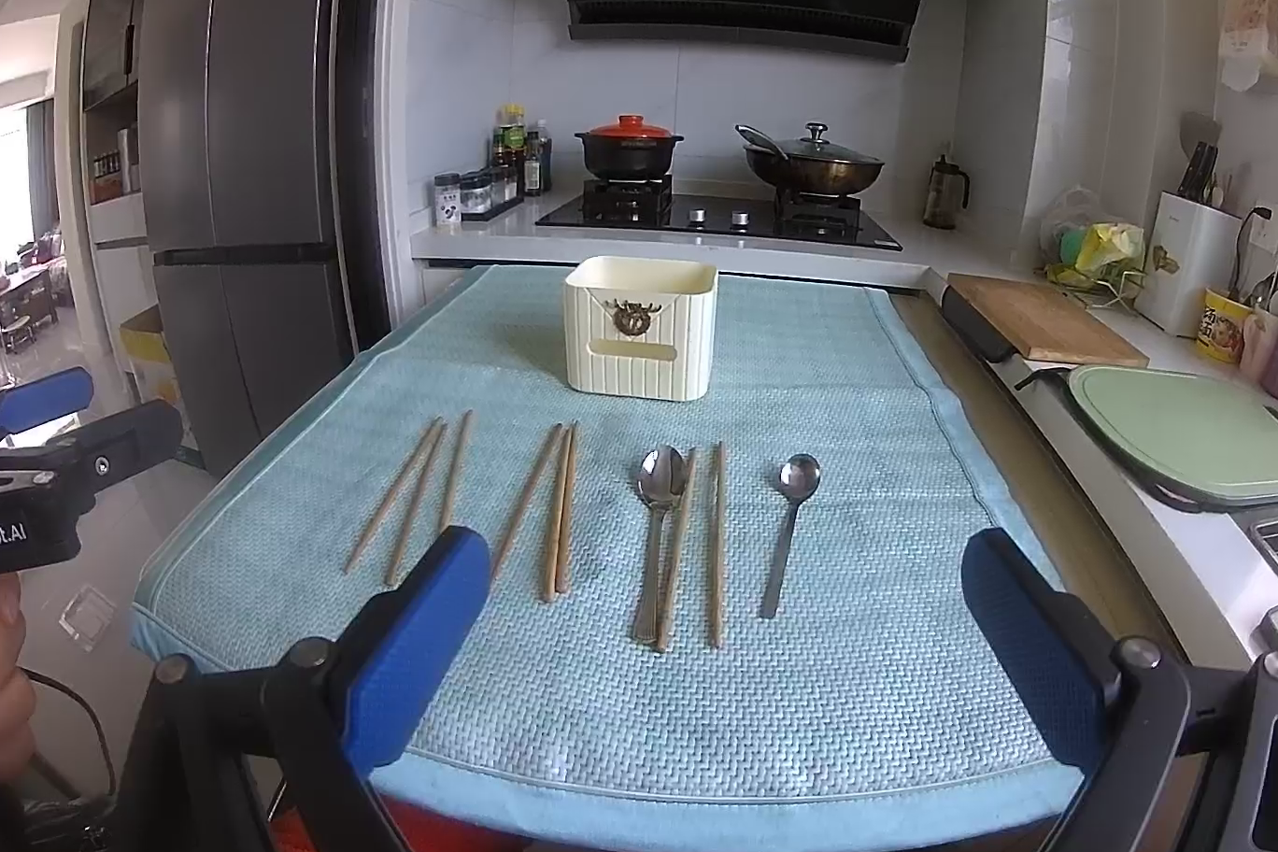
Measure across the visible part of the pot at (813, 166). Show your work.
Real size ~ 29.9 cm
Edge pixels: (745, 149), (882, 166)
Apparent size = sqrt((882 - 745)**2 + (166 - 149)**2) = 138 px
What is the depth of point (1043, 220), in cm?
103.1
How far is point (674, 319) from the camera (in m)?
0.59
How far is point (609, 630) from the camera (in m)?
0.35
